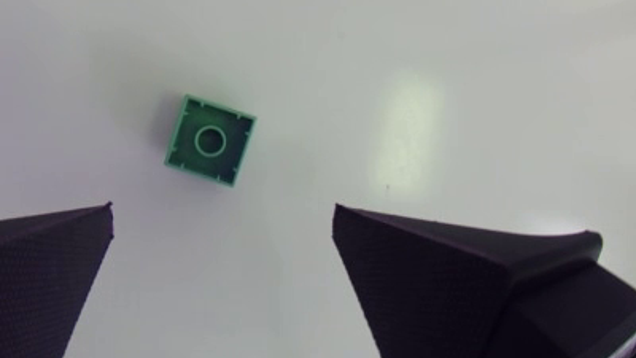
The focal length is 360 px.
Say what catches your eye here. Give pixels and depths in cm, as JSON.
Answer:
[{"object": "green brick", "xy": [212, 140], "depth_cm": 15.0}]

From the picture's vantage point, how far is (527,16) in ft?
0.656

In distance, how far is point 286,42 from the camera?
16.5cm

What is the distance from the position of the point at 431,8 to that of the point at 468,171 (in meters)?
0.094

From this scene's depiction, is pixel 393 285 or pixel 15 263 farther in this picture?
pixel 393 285

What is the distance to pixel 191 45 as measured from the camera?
0.505 ft

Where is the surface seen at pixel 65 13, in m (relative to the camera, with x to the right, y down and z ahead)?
(-0.123, -0.081, 0.134)

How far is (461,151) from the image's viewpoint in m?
0.199

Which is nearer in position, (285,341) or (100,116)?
(100,116)

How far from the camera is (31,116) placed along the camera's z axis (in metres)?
0.139

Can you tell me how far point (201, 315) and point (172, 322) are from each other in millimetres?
17

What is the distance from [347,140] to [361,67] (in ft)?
0.123

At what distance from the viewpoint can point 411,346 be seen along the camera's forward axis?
0.085 metres

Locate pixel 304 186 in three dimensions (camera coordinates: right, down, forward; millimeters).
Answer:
(-7, 4, 179)

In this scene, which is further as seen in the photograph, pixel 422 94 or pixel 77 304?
pixel 422 94

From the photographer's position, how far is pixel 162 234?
16.7cm

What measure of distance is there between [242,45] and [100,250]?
11.2 centimetres

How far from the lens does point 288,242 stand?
0.599 feet
